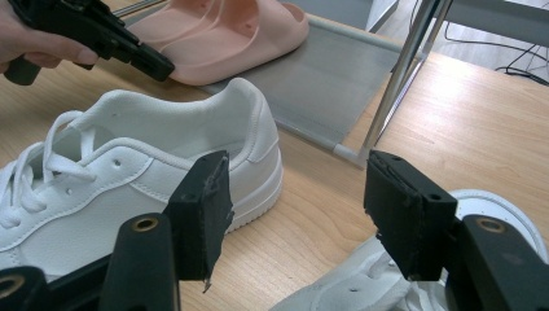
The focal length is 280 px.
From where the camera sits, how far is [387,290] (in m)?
0.111

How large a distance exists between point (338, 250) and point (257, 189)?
0.272ft

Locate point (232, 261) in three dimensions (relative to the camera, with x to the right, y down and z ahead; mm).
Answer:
(-32, 82, 217)

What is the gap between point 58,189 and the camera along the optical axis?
0.153m

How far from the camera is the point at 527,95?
37.8 centimetres

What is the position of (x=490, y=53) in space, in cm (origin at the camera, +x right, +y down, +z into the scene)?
(138.6, -64.9, 179.1)

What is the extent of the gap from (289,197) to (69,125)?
173 millimetres

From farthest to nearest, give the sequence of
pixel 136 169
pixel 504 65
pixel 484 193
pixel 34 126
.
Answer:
pixel 504 65 > pixel 34 126 > pixel 484 193 > pixel 136 169

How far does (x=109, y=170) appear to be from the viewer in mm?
153

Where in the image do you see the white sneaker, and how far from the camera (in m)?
(363, 285), 0.112 m

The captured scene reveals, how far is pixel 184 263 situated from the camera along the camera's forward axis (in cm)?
7.3

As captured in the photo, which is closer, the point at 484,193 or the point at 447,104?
the point at 484,193

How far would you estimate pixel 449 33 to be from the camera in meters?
1.942

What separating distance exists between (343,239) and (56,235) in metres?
0.196

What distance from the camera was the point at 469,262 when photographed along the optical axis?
0.199ft

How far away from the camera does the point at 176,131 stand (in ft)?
0.739

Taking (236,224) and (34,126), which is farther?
(34,126)

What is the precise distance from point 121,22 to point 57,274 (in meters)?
0.247
